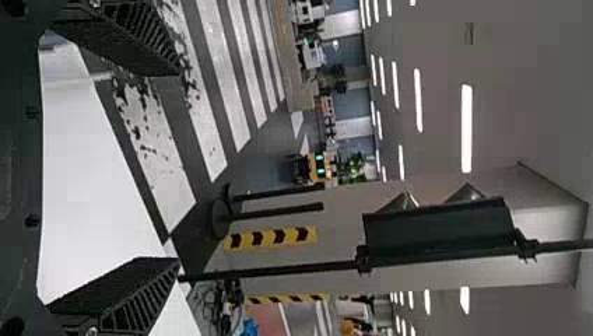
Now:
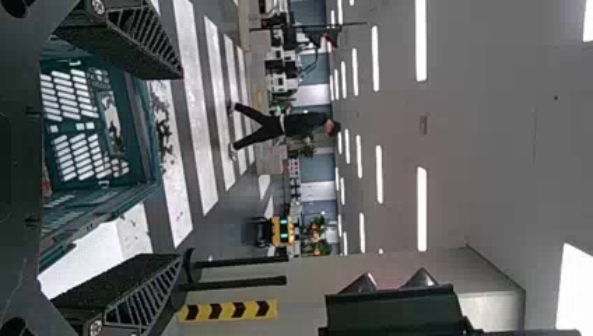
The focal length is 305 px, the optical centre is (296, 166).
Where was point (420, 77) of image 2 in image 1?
out of view
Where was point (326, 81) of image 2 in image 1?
[356, 7]
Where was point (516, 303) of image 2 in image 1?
[576, 215]
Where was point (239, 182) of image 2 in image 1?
[271, 120]
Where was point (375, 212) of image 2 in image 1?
[414, 140]
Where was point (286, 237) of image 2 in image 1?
[322, 172]
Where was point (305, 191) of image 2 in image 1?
[341, 128]
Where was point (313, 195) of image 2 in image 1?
[349, 132]
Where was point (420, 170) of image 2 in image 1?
[465, 88]
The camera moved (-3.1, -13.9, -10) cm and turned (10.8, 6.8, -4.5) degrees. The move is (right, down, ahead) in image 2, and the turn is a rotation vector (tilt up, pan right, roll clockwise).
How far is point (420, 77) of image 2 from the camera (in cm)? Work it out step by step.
In image 1: out of view, so can't triangulate
Depth by eye ~ 390.6 cm
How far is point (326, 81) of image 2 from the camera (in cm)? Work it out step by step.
In image 1: (356, 7)
Lens distortion: small
With the camera's turn undone = (356, 7) rotated by (-10.8, -6.8, 4.5) degrees = (325, 80)
Shift in x = 325 - 326 = -1 px, too small to triangulate
Depth by eye ~ 1124.4 cm
